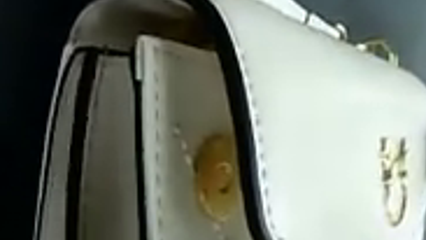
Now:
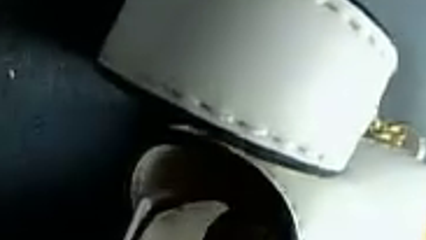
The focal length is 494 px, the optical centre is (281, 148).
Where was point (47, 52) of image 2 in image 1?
out of view
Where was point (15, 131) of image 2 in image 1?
out of view
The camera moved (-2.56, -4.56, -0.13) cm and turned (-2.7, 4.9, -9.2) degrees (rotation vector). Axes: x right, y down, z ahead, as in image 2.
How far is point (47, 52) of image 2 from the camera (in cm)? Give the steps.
Match in image 1: out of view, so can't triangulate
Depth by eye ≈ 6.8 cm
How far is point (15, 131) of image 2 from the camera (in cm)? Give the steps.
Match in image 1: out of view, so can't triangulate
Depth by eye ≈ 6.8 cm
